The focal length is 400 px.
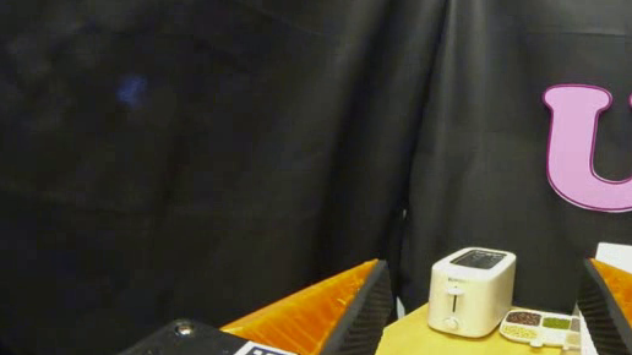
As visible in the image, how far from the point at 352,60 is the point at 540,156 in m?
0.44

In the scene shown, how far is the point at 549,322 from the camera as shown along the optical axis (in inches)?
26.95

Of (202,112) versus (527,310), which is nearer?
(202,112)

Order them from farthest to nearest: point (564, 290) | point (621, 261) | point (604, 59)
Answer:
point (564, 290), point (604, 59), point (621, 261)

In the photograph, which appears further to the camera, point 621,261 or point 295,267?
point 295,267

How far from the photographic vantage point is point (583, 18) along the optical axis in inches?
23.82

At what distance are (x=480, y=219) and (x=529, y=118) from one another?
0.28 metres

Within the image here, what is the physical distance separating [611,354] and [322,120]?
0.65 metres

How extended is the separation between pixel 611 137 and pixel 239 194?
2.229 feet

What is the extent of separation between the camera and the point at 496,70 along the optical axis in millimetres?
759

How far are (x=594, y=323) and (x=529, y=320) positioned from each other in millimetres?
748

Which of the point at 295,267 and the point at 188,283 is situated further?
the point at 295,267

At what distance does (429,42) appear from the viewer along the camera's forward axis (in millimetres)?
818

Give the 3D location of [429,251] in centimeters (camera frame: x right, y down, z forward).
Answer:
(25.3, 20.4, 89.5)

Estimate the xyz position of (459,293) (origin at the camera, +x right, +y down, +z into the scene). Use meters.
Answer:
(0.227, 0.238, 0.633)

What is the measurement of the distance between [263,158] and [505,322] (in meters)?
0.58

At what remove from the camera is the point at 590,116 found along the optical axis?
601mm

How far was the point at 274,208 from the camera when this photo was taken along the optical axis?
26.40 inches

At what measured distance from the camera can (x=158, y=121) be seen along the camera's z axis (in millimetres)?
517

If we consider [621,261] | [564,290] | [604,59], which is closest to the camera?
[621,261]

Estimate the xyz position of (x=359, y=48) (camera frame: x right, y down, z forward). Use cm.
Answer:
(7.5, -27.6, 70.9)

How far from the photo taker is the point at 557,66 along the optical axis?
653mm

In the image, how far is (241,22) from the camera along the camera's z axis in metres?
0.55
